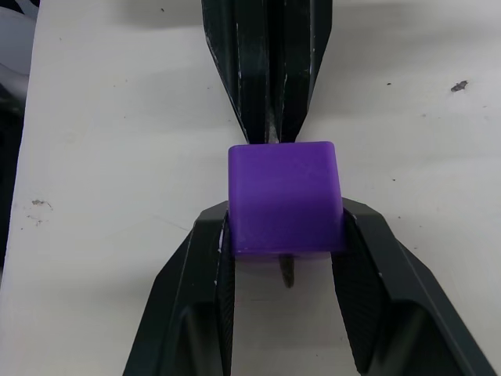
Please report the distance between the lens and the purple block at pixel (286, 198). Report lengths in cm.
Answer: 7.6 centimetres
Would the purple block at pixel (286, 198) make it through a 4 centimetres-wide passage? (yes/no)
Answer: yes
